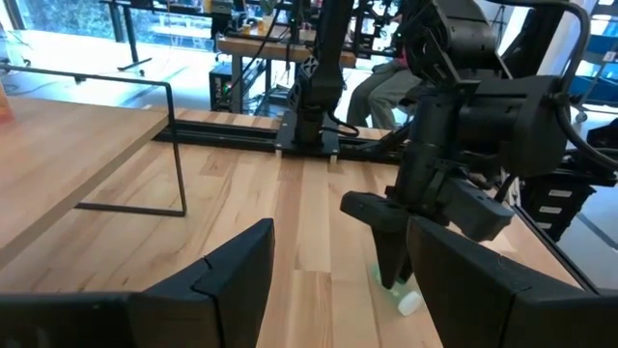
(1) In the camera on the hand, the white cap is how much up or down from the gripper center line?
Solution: down by 19.0 centimeters
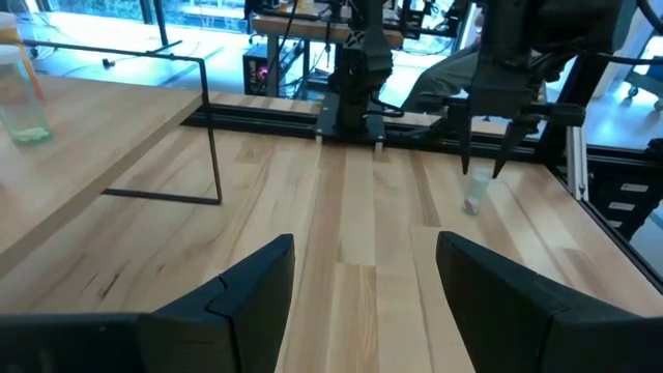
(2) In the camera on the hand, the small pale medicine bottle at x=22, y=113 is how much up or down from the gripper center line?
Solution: up by 2.7 centimeters
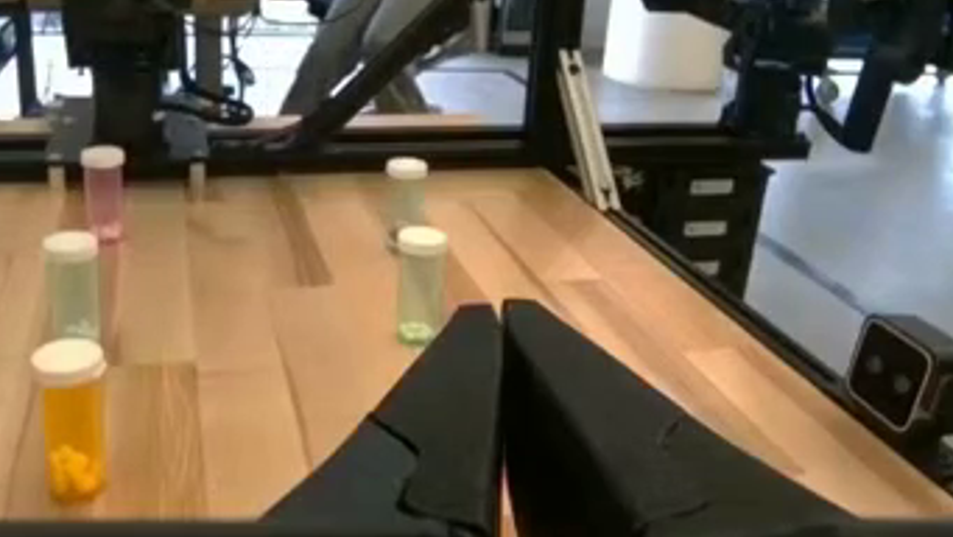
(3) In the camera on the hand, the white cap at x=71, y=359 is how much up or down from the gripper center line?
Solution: down by 12.8 centimeters
